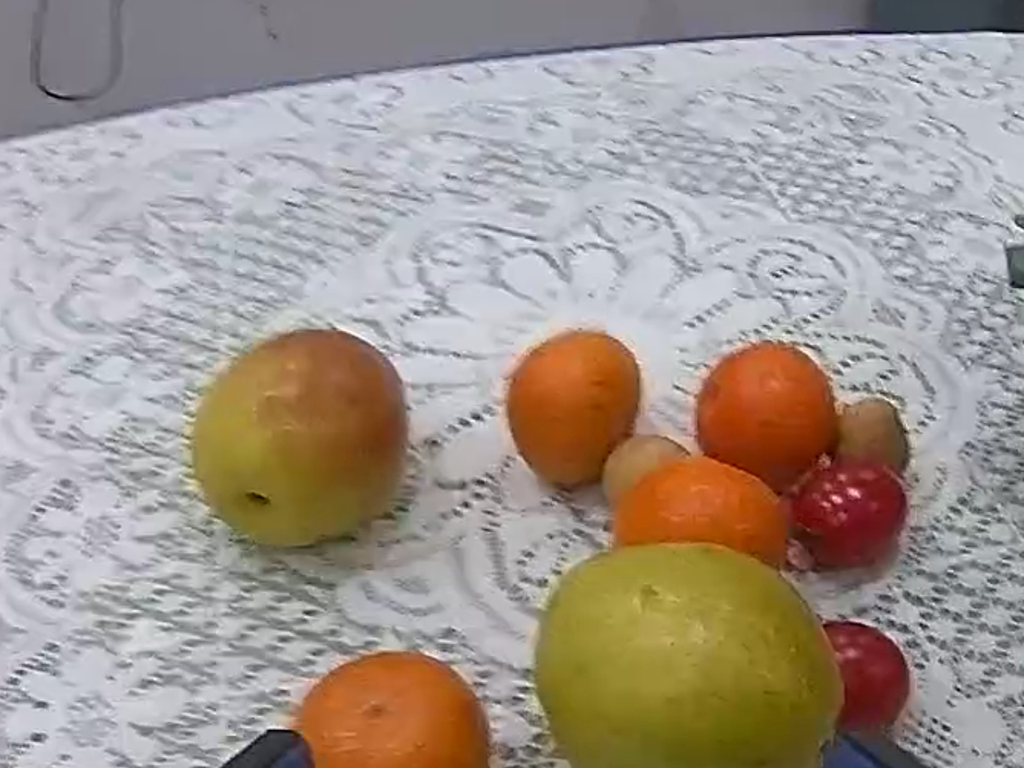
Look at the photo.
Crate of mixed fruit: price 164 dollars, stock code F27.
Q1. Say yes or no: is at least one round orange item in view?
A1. Yes, there is.

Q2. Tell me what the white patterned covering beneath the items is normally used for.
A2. It is normally used to cover and decorate a table.

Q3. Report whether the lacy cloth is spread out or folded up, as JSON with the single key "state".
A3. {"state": "spread out"}

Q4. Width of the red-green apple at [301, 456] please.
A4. 6.3 centimetres

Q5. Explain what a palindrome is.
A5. A palindrome is a word or phrase that reads the same forwards and backwards.

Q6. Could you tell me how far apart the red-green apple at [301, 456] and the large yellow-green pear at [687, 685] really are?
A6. 12.9 centimetres

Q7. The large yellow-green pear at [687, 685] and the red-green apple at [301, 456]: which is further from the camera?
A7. the red-green apple

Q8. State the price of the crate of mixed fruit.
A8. 164 dollars

